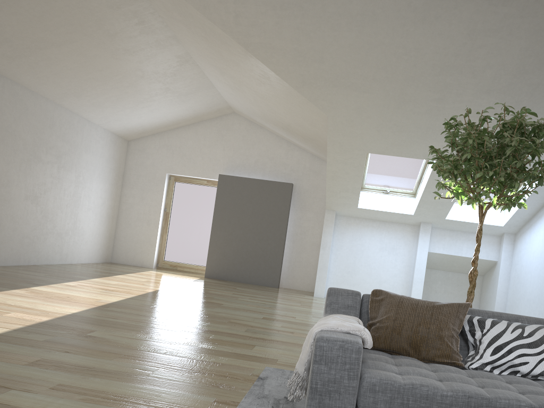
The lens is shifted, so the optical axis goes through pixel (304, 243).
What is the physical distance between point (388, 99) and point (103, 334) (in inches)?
172

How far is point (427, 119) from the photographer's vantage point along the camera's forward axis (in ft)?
20.7

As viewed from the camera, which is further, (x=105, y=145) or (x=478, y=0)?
(x=105, y=145)

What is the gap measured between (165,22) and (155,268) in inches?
227

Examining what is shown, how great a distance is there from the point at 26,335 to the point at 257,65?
417 cm

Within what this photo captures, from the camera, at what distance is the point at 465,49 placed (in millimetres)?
5131

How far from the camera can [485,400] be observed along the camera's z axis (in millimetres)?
1901

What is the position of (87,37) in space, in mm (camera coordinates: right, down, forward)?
(-2920, -2758, 6338)

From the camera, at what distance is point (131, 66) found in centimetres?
738

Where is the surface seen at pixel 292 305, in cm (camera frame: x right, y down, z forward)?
(-19, 97, 730)

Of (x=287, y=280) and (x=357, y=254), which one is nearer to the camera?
(x=357, y=254)

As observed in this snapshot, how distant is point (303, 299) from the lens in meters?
8.44

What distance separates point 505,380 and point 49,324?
3436 millimetres

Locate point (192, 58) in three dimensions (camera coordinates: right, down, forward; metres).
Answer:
(-1.80, -2.97, 7.59)

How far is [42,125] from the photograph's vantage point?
7735 mm

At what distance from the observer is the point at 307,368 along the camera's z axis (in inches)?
84.0

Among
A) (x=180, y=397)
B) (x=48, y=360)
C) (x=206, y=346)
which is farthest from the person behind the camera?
(x=206, y=346)

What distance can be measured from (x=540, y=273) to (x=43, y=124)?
8.45m

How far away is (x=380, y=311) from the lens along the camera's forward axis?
2623 mm

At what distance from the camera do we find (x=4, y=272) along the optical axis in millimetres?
6535

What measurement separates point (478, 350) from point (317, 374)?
96cm

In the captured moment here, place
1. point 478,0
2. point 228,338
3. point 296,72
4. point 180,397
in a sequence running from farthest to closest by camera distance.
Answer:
point 296,72 > point 478,0 > point 228,338 > point 180,397

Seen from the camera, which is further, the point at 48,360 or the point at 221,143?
the point at 221,143
